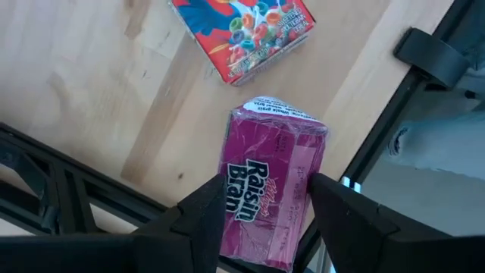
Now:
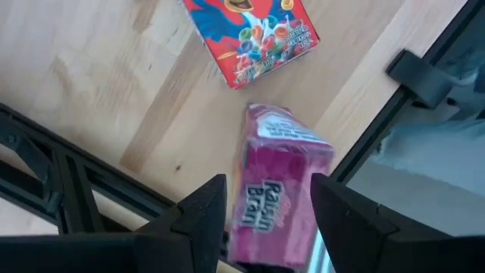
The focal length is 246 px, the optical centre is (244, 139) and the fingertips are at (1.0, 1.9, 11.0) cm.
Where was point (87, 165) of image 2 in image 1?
[86, 179]
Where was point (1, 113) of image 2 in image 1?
[1, 132]
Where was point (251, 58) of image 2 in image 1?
[245, 48]
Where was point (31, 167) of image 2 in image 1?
[29, 185]
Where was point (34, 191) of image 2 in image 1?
[32, 209]
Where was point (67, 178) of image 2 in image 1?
[64, 192]
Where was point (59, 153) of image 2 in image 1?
[57, 168]
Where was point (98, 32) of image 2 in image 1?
[91, 42]
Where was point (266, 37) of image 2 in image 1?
[258, 25]
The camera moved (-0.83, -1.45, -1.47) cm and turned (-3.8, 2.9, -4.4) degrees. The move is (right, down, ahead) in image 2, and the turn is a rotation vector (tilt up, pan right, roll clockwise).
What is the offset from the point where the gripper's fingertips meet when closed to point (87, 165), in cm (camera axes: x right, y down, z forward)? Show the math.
Same point in image 1: (86, 179)
Lens distortion: small
Corrected for the turn = (86, 179) rotated by (3.8, -2.9, 4.4) degrees = (67, 151)
Disparity in x = 67 - 87 = -20 px
Pixels from centre = 67 - 244 = -177 px
Depth = (focal length * move right - pixels from centre * move ahead) / disparity = (246 * (-0.83) - (-177) * (-1.47)) / (-20) = (-204.18 - 260.19) / (-20) = -464.37 / (-20) = 23.2 cm
Right of the camera ~ -15.0 cm
Down from the camera ~ 2.5 cm
Offset = (right, down, depth) - fingertips = (-15.0, 2.5, 23.2) - (1.0, 1.9, 11.0) = (-16.0, 0.6, 12.2) cm
Would closing now pinch that exact spot? no
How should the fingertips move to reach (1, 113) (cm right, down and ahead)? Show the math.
Same point in image 1: (1, 132)
Lens distortion: small
Corrected for the turn = (1, 132) rotated by (3.8, -2.9, 4.4) degrees = (-25, 94)
Disparity in x = -25 - 1 = -26 px
Pixels from centre = -25 - 244 = -269 px
Depth = (focal length * move right - pixels from centre * move ahead) / disparity = (246 * (-0.83) - (-269) * (-1.47)) / (-26) = (-204.18 - 395.43) / (-26) = -599.61 / (-26) = 23.1 cm
Right of the camera ~ -23.0 cm
Down from the camera ~ -2.4 cm
Offset = (right, down, depth) - fingertips = (-23.0, -2.4, 23.1) - (1.0, 1.9, 11.0) = (-24.0, -4.3, 12.1) cm
Would closing now pinch that exact spot? no
